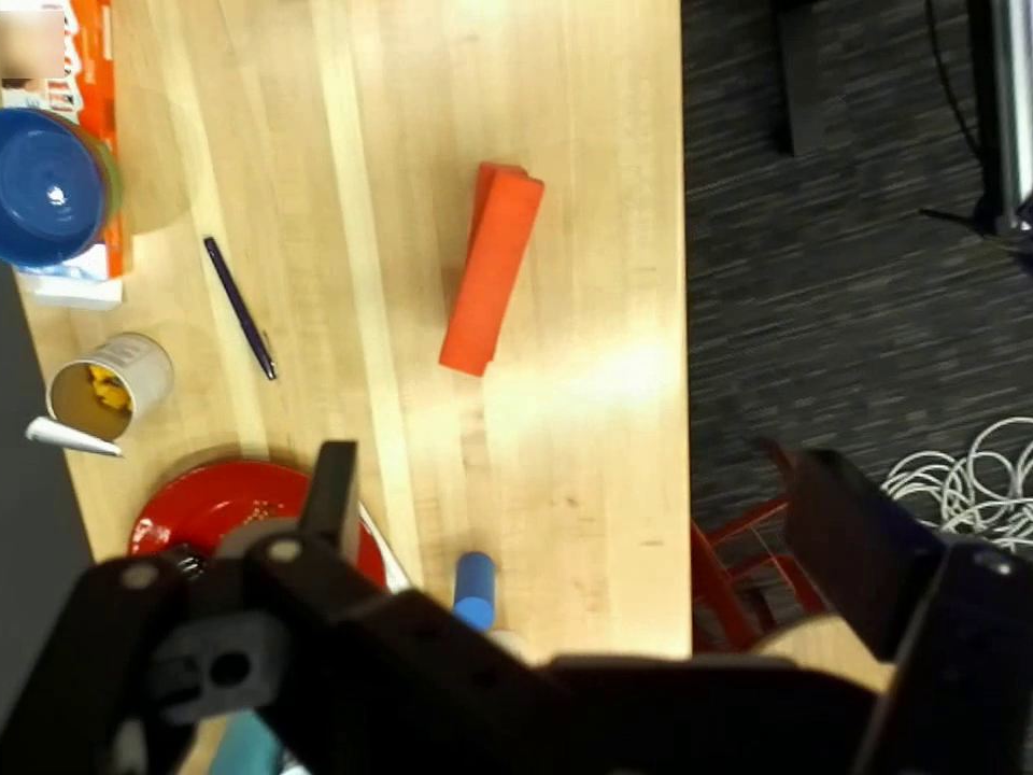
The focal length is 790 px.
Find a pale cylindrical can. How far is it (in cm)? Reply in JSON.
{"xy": [144, 369], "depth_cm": 69.5}
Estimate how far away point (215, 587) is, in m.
0.11
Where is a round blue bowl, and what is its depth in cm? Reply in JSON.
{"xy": [37, 187], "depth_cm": 65.2}
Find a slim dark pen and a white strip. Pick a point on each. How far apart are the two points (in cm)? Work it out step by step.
Slim dark pen: at (239, 307), depth: about 71.0 cm
White strip: at (69, 436), depth: about 65.9 cm
Difference in the image plane: about 17.2 cm
Depth difference = 71.0 - 65.9 = 5.1 cm
Straight-line distance = sqrt(difference in the image plane^2 + depth difference^2) = sqrt(17.2^2 + 5.1^2) = 17.9 cm
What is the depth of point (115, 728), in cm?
8.1
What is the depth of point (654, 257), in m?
0.68
